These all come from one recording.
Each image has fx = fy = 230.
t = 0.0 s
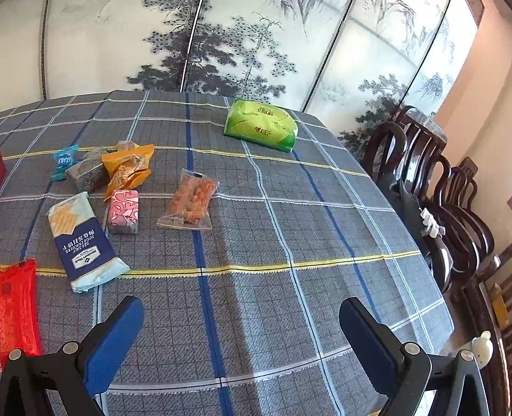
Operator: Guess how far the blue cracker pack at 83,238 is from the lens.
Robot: approximately 18.2 cm
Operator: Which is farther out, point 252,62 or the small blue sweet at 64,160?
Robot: point 252,62
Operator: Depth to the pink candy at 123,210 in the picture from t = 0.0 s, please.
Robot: approximately 21.3 cm
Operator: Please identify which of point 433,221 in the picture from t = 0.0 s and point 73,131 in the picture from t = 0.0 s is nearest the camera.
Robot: point 73,131 in the picture from t = 0.0 s
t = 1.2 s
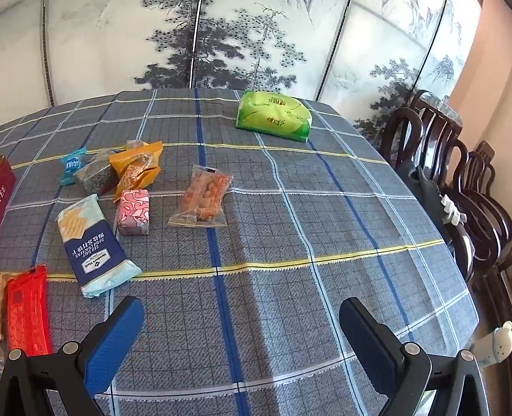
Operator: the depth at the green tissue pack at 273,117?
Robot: approximately 39.4 cm
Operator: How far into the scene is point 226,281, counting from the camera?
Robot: approximately 20.8 cm
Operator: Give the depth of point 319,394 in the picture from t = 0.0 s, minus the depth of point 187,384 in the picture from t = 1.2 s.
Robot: 2.6 cm
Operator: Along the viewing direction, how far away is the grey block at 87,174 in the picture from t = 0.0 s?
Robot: approximately 22.2 cm
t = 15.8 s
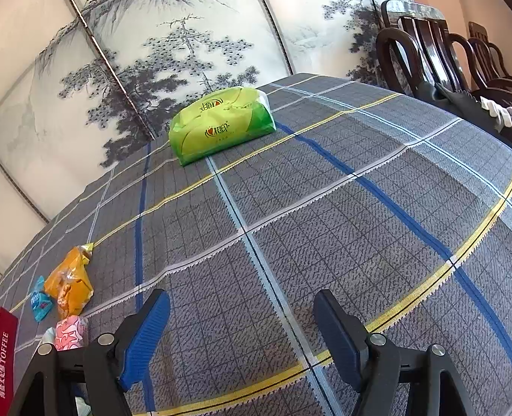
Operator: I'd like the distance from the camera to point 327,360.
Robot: approximately 9.5 cm
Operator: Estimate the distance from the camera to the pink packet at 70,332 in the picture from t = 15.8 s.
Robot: approximately 12.9 cm
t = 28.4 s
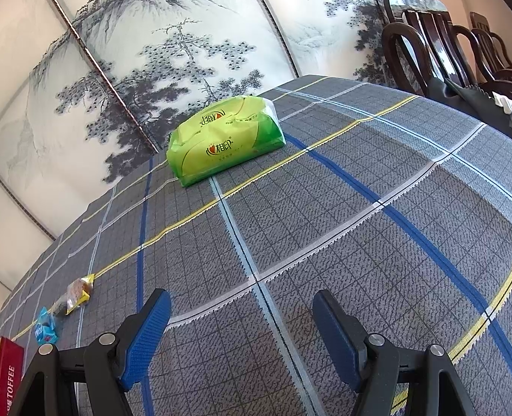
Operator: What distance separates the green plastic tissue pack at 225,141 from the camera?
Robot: approximately 24.5 cm
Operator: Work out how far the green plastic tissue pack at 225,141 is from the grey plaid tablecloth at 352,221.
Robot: approximately 15.9 cm
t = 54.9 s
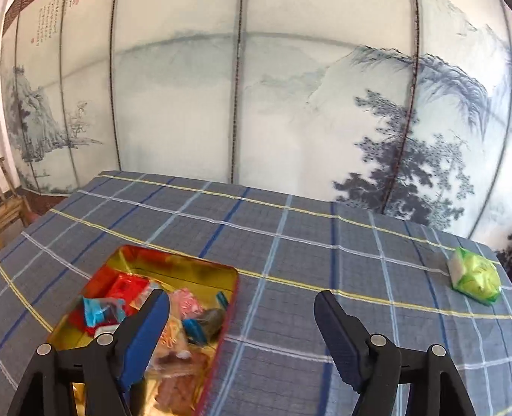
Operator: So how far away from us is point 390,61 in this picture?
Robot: approximately 45.9 cm
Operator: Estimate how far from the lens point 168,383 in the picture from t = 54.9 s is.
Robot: approximately 16.1 cm
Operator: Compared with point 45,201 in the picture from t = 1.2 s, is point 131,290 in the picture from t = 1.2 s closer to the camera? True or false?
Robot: true
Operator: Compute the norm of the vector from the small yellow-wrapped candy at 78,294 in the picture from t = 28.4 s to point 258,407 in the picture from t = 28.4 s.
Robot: approximately 22.6 cm
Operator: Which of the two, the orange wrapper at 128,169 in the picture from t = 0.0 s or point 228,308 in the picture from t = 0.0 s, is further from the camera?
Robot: the orange wrapper at 128,169 in the picture from t = 0.0 s
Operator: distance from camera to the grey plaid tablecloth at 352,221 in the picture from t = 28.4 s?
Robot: approximately 15.3 cm
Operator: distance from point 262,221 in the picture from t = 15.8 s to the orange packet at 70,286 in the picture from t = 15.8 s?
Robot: approximately 19.2 cm
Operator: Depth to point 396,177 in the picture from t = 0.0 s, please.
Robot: approximately 95.3 cm
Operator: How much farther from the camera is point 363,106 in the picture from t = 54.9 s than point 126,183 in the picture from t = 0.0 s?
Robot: 30.3 cm
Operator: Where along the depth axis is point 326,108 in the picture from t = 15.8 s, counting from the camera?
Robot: approximately 30.0 cm
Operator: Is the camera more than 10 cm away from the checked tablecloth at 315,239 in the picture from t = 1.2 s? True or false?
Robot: true
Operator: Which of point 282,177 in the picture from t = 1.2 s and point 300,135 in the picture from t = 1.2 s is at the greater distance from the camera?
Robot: point 300,135 in the picture from t = 1.2 s
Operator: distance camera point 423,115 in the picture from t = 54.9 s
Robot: approximately 50.0 cm
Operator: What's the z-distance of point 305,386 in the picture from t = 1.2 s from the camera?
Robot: approximately 15.2 cm
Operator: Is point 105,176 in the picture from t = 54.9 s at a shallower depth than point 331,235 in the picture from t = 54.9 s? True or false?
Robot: false
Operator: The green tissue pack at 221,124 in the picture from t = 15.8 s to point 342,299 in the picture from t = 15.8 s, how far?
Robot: approximately 23.7 cm
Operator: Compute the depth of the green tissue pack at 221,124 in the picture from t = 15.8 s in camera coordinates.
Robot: approximately 27.3 cm
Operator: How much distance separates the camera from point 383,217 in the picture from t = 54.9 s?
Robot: approximately 52.6 cm
